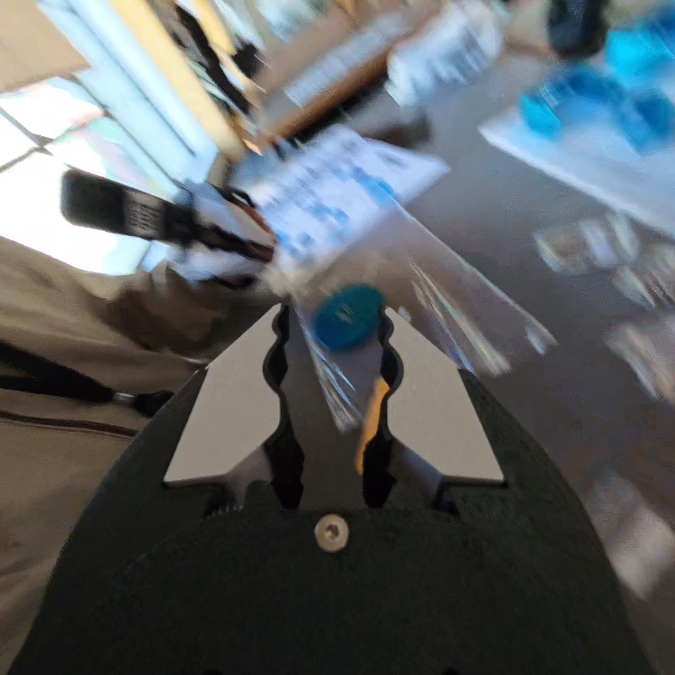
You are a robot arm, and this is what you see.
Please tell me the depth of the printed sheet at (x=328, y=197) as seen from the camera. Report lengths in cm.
Around 47 cm.

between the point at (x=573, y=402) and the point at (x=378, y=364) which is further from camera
The point at (x=378, y=364).

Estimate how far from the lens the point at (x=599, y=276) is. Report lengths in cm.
Around 20 cm.

